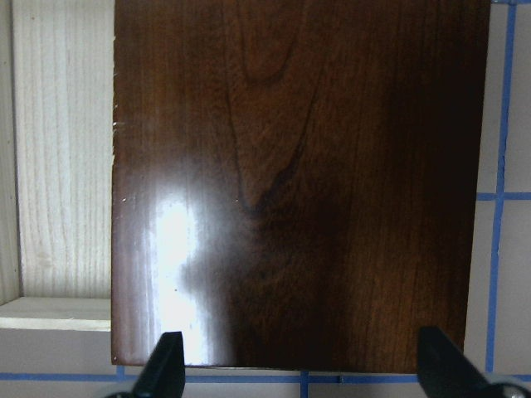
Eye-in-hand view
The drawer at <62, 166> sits 16.0 in from the gripper's fingertips.
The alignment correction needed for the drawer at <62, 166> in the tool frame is 10.2 in left and 2.6 in up.
